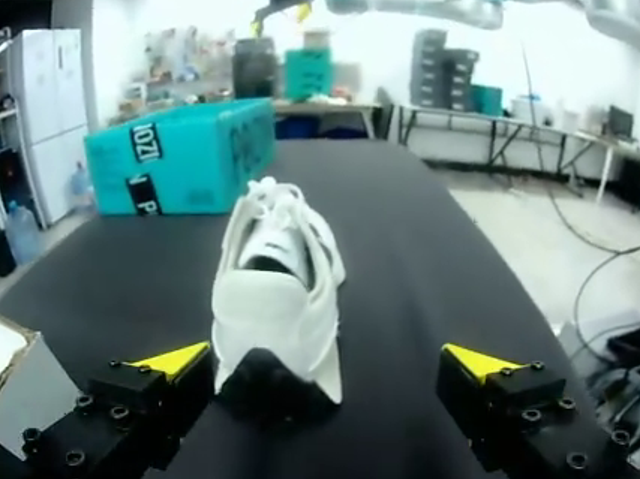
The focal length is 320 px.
[request] Checking: how far is the spot at (568,199) from my camera right now?
[A] 3.967 metres
[B] 2.637 metres
[reply] B
[request] distance camera the spot at (388,428)
[A] 0.098 metres
[B] 0.187 metres
[reply] B
[request] Is the shoe at (278,289) less than 0.064 metres out from the lens?
[A] No
[B] Yes
[reply] A
[request] Are the camera and the spot at (516,42) separated by more than 6 metres?
[A] No
[B] Yes
[reply] A
[request] From this vantage point, how far off is the spot at (375,47)?
[A] 1.346 metres
[B] 2.659 metres
[reply] B
[request] From where this photo was taken, how far away is the spot at (480,291)?
[A] 0.170 metres
[B] 0.318 metres
[C] 0.091 metres
[reply] B
[request] Range to the spot at (355,207)?
[A] 0.290 metres
[B] 0.161 metres
[C] 0.522 metres
[D] 0.090 metres
[reply] C
